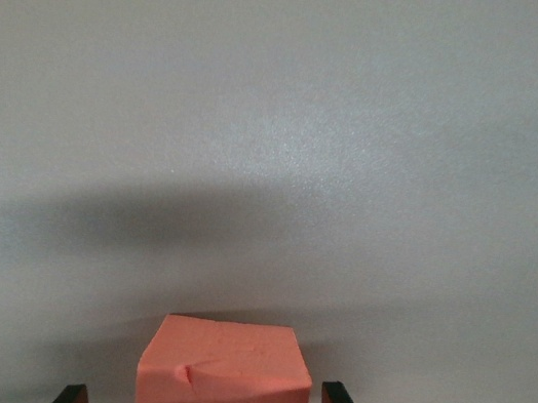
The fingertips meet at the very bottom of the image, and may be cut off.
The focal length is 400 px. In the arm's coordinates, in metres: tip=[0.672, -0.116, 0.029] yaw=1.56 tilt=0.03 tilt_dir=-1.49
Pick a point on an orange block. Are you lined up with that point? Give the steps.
Orange block: pixel (222, 401)
Spot straight below the gripper: (206, 392)
Offset right in the picture ≈ 0.008 m
Offset up in the picture ≈ 0.008 m (measured parallel to the ground, though from here the point appears below the landing spot)
Picture right, in the arm's axes = (cos(yaw), sin(yaw)) = (cos(1.56), sin(1.56)) = (0.011, 1.000)
Picture up, in the arm's axes = (-sin(yaw), cos(yaw)) = (-1.000, 0.011)
Move = offset right * picture right + offset up * picture up = 0.008 * (0.011, 1.000) + 0.008 * (-1.000, 0.011) = (-0.008, 0.008) m
New position = tip + move = (0.672, -0.116) + (-0.008, 0.008) = (0.664, -0.108) m
Distance to move = sqrt((-0.008)^2 + 0.008^2) = 0.011 m
Lined up (within 0.02 m)? 0.011 < 0.02, so yes
